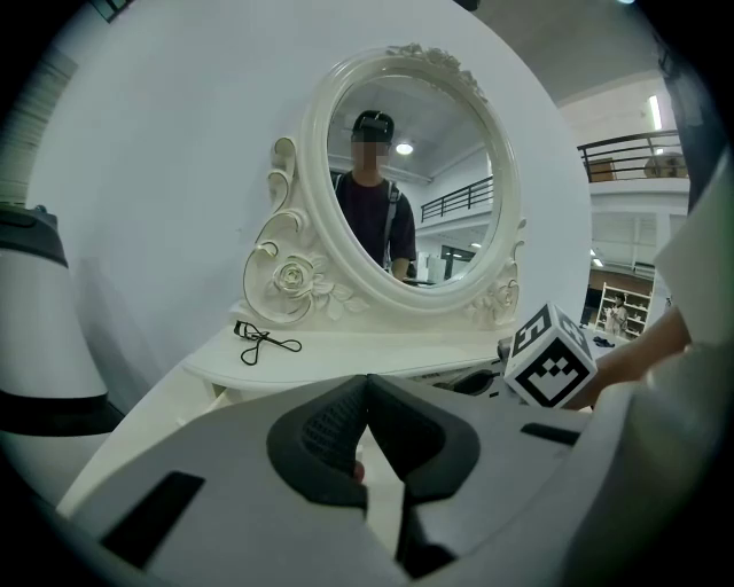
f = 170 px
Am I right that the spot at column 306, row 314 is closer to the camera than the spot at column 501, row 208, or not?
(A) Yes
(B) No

A

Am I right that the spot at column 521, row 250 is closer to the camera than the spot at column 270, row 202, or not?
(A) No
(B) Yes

A

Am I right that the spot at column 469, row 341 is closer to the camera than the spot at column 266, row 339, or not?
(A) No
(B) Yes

A

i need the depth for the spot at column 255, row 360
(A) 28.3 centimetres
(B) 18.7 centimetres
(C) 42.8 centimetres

B

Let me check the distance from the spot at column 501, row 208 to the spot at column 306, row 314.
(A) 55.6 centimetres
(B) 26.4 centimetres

A

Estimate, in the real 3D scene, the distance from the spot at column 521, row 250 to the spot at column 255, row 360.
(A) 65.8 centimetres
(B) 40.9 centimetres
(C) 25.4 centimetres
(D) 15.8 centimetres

A

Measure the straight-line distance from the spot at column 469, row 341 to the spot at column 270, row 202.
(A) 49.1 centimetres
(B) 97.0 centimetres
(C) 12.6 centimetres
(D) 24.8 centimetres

A

